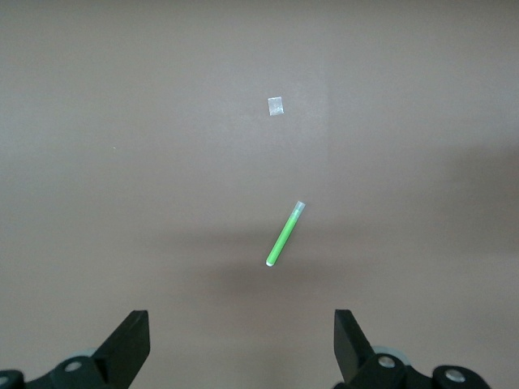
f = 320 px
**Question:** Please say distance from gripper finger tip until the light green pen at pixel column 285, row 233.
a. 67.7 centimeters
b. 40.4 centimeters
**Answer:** b.

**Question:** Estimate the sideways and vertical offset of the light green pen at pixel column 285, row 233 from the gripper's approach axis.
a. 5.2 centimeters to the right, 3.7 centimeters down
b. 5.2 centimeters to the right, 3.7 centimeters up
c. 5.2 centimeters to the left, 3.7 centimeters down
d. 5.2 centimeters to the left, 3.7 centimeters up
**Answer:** a.

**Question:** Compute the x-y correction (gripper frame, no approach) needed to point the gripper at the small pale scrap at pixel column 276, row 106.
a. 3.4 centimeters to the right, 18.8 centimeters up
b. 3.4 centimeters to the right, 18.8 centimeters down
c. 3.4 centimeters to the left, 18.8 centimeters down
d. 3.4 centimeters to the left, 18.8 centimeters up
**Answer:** a.

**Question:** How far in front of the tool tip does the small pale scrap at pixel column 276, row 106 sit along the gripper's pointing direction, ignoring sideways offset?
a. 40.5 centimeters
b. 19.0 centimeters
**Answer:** a.

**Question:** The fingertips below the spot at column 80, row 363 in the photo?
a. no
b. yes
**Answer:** a.

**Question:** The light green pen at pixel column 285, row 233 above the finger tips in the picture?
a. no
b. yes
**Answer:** b.

